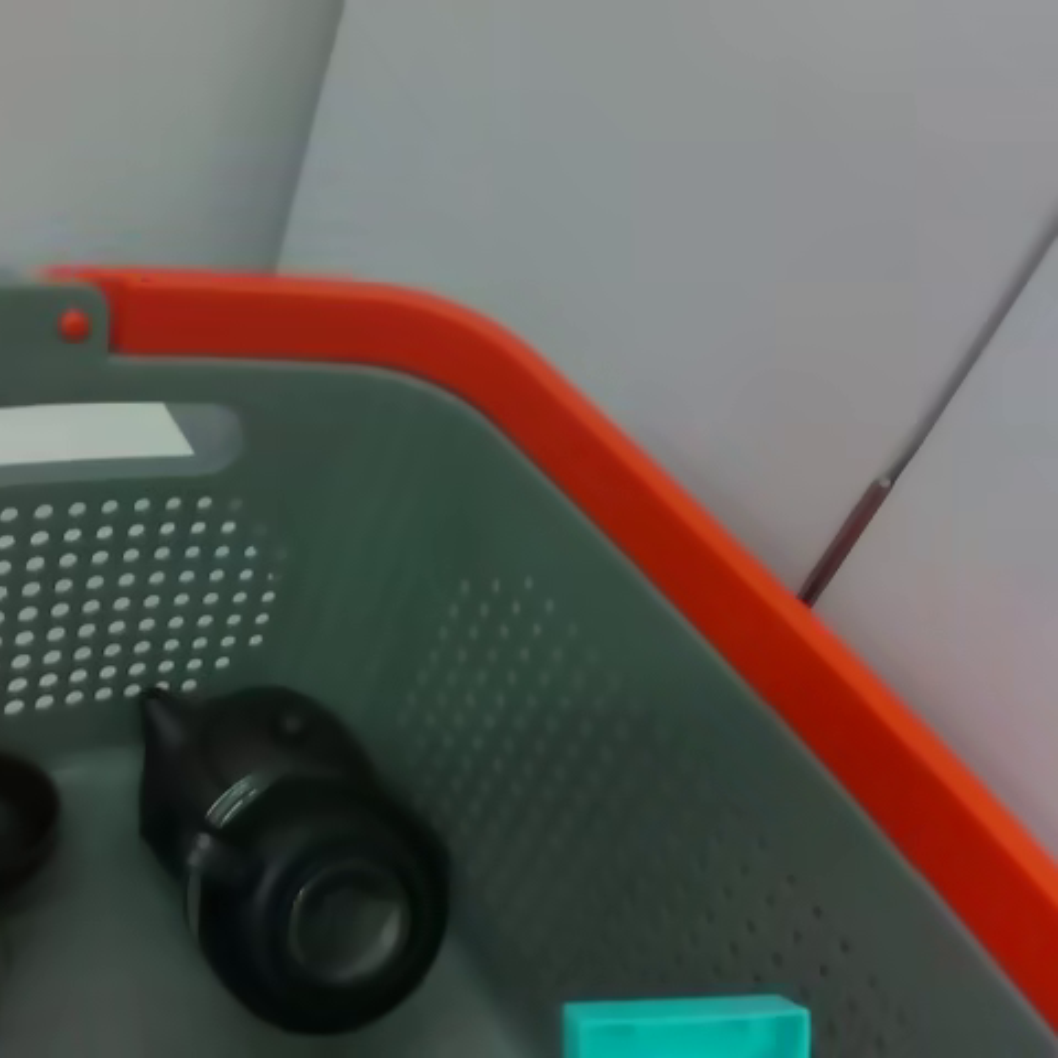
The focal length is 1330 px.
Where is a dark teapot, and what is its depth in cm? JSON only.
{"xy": [289, 862], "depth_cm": 38.4}
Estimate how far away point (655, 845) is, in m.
0.371
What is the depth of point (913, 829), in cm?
30.2
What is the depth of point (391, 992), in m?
0.394
